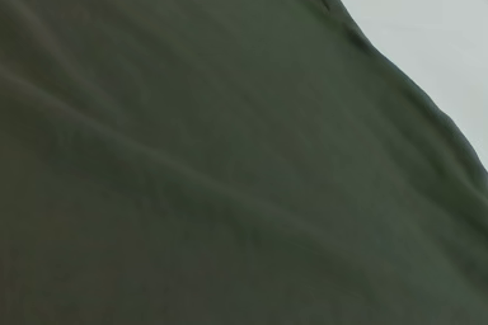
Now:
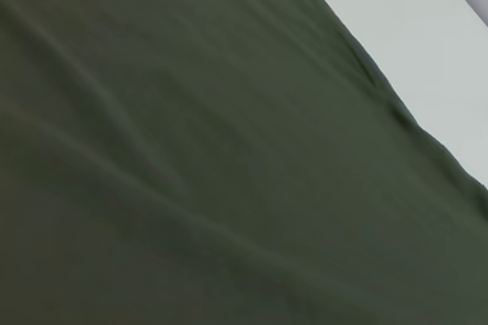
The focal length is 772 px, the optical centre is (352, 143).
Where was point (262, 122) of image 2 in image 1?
[204, 43]
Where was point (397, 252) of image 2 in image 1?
[350, 176]
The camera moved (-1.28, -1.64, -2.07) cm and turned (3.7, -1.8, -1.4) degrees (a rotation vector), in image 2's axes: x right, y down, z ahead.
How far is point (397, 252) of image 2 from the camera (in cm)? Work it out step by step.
Same point in image 1: (350, 176)
Lens distortion: small
With the camera's turn undone = (350, 176) rotated by (-3.7, 1.8, 1.4) degrees = (373, 226)
Shift in y = 226 - 252 = -26 px
Pixels from centre = 226 - 143 = 83 px
Depth = (focal length * move down - pixels from centre * move ahead) / shift = (772 * (-1.64) - 83 * (-2.07)) / (-26) = (-1266.08 - (-171.81)) / (-26) = -1094.27 / (-26) = 42.1 cm
